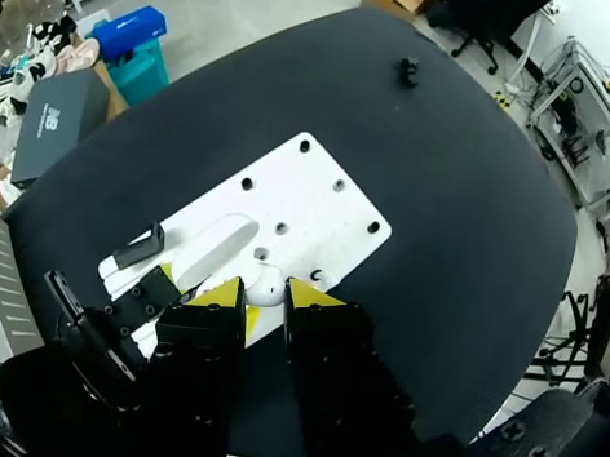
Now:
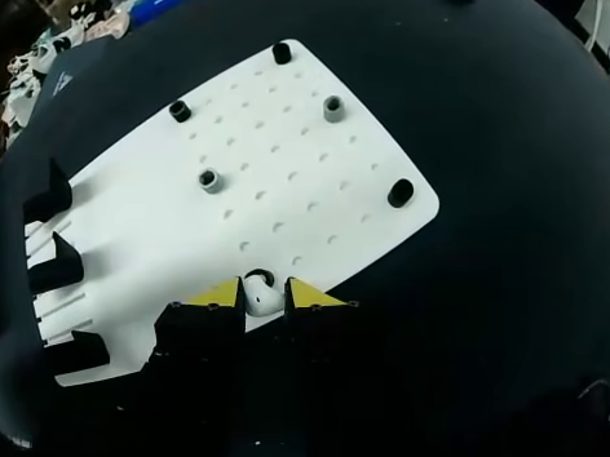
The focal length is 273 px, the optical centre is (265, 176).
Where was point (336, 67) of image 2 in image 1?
[333, 153]
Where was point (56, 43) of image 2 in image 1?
[32, 69]
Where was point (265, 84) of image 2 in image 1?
[296, 166]
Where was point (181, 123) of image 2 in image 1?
[247, 191]
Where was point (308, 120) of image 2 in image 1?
[324, 191]
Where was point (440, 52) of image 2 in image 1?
[391, 137]
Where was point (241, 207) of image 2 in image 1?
[297, 240]
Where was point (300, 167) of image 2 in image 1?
[324, 217]
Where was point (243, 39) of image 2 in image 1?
[264, 124]
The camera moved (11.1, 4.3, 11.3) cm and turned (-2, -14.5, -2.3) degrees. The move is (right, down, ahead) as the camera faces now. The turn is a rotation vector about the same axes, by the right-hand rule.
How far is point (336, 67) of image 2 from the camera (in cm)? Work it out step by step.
Match in image 1: (333, 153)
Lens distortion: too large to triangulate
Depth by eye ≈ 17.8 cm
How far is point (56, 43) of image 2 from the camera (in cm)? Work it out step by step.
Match in image 1: (32, 69)
Lens distortion: too large to triangulate
Depth by eye ≈ 57.4 cm
